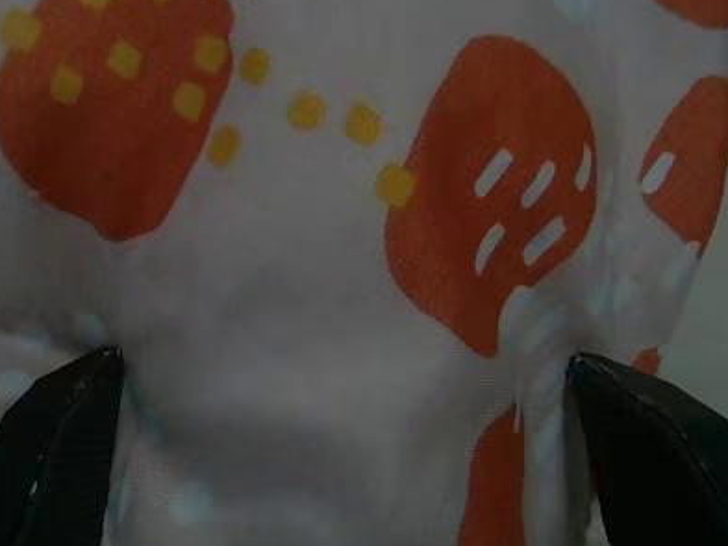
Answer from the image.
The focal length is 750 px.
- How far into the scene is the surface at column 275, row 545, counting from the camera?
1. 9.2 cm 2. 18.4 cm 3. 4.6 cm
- 1.
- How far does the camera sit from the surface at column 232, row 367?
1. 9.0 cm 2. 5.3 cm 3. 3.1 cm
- 1.
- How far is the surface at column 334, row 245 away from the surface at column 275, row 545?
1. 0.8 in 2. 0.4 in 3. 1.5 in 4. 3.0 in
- 3.
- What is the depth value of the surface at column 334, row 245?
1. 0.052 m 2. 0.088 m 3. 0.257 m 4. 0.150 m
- 2.
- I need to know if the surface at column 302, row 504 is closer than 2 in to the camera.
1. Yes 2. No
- 2.
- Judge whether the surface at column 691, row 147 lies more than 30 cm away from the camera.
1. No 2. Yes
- 1.
